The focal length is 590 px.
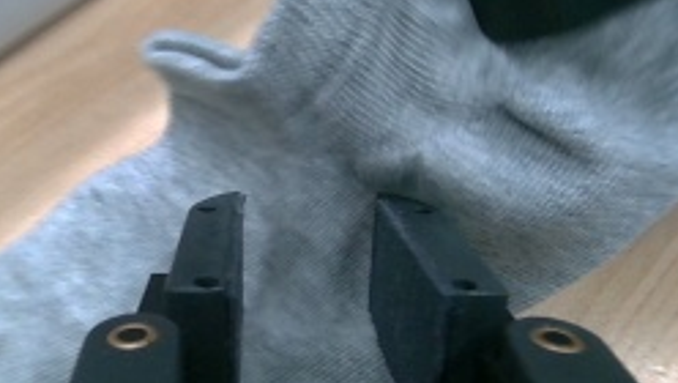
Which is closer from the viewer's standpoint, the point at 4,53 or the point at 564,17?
the point at 564,17

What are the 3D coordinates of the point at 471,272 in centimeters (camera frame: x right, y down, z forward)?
(1.6, 1.0, 7.5)

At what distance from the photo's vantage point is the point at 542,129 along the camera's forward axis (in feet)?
0.285

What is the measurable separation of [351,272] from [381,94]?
1.18 inches

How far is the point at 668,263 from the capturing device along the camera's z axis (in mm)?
132

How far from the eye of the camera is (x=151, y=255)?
0.334ft

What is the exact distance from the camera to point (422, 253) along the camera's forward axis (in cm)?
7.9

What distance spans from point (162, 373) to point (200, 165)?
5.7 cm

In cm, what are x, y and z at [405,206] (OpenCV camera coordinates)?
(1.0, 0.2, 9.2)

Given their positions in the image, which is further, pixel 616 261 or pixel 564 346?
pixel 616 261

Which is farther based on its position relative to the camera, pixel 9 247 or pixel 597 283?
pixel 597 283

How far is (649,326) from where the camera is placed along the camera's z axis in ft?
0.404

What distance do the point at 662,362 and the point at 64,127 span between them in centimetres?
13.6

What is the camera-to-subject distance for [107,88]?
14.4 cm

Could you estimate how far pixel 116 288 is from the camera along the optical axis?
97 mm

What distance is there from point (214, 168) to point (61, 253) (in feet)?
0.103

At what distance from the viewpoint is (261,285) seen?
97mm

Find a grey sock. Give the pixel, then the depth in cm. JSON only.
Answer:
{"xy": [356, 157], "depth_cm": 9.2}
